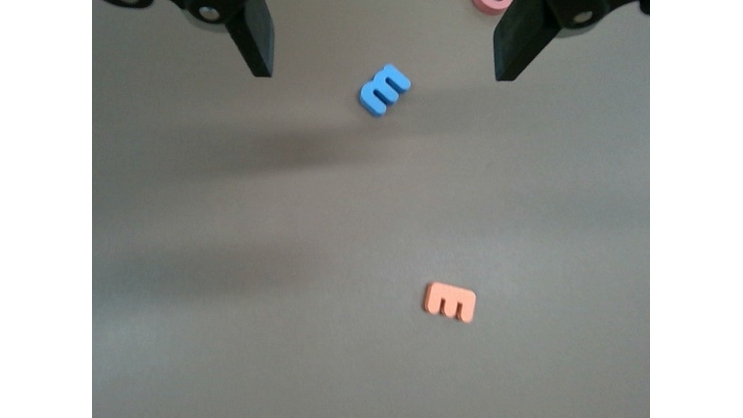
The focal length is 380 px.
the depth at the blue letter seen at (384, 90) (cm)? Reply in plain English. 27.4 centimeters, roughly.
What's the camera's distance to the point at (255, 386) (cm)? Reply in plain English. I'd say 23.3 centimeters.
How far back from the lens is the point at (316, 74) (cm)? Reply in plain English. 27.5 centimeters.
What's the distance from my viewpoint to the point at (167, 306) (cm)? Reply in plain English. Around 23.3 centimeters.
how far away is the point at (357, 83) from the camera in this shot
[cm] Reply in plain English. 27.9 centimeters, roughly.
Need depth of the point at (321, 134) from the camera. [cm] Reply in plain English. Looks like 26.8 centimeters.
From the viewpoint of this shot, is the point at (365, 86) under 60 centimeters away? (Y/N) Y
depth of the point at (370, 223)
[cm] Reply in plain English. I'd estimate 26.2 centimeters.
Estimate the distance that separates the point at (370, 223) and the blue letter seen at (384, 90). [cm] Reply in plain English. Approximately 9.8 centimeters.
